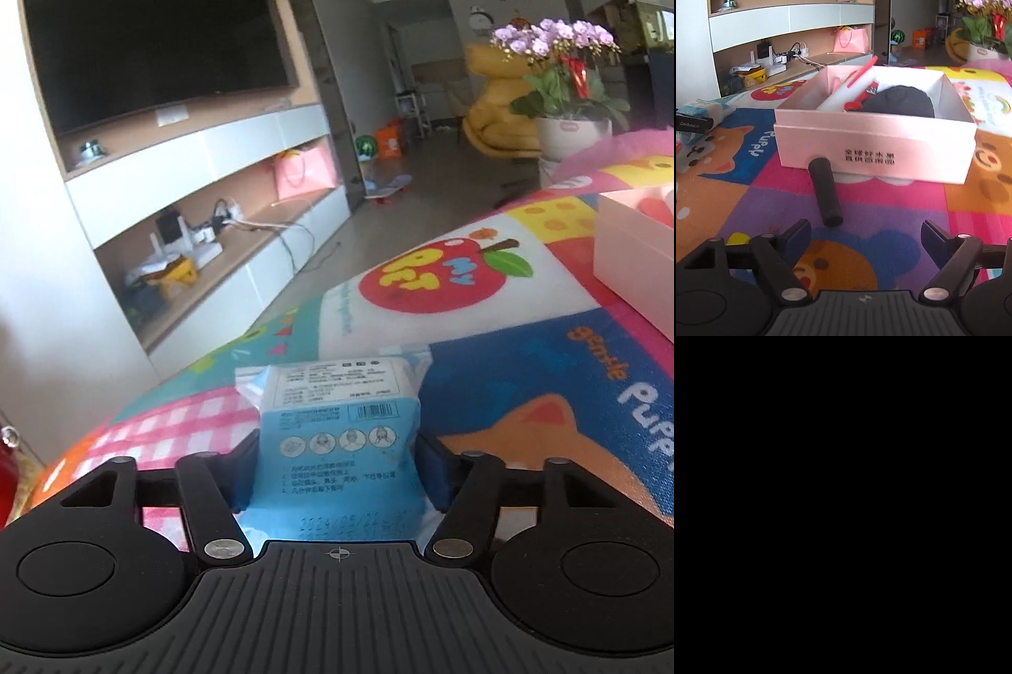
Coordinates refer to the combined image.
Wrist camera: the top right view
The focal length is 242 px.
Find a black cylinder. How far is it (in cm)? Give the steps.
Location: (826, 192)
Endpoints: (815, 195), (836, 189)
Span in the image = sqrt((836 - 815)^2 + (195 - 189)^2) = 22 px
True span: about 1.9 cm
Distance from the camera = focal length * true span / span in the image = 242 * 1.9 / 22 = 20.9 cm
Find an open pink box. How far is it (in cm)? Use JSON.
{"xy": [875, 146], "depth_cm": 22.5}
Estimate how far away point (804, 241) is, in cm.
11.2
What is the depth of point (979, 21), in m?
0.924
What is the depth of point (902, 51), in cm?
324.6
